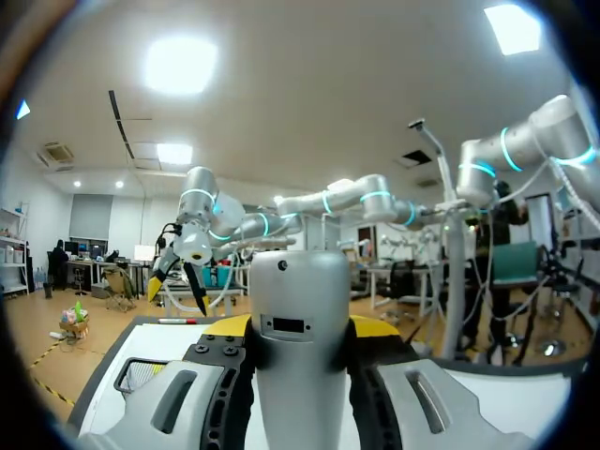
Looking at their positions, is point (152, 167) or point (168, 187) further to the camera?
point (168, 187)

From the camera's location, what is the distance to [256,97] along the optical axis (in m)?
1.745

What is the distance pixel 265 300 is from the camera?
81mm

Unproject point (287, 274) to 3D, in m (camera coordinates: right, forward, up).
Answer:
(-0.007, 0.079, -0.017)

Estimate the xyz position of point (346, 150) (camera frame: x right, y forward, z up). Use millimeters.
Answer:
(661, 2938, 1302)

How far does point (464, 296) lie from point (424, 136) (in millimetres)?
845

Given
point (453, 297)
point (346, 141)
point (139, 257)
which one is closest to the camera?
point (453, 297)

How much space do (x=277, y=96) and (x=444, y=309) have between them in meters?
3.772

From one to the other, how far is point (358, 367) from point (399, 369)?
1.6 cm

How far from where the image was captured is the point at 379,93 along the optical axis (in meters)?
1.630

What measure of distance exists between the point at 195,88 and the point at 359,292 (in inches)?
181.84

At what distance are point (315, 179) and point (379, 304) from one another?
111.58 inches

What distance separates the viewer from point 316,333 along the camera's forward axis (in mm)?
75

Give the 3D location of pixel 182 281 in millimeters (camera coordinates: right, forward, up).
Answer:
(-1016, 1387, -412)

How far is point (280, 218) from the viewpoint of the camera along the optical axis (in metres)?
0.817

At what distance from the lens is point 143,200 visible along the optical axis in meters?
3.684

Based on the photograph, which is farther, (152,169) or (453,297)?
(152,169)

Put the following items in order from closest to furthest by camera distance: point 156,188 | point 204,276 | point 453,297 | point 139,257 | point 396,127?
point 453,297 < point 204,276 < point 396,127 < point 139,257 < point 156,188

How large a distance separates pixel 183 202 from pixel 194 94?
1961 mm

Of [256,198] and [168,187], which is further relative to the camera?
[256,198]

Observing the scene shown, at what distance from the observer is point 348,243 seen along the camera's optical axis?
477.3cm

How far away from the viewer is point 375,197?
70.4 cm

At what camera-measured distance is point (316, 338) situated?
7.5 cm
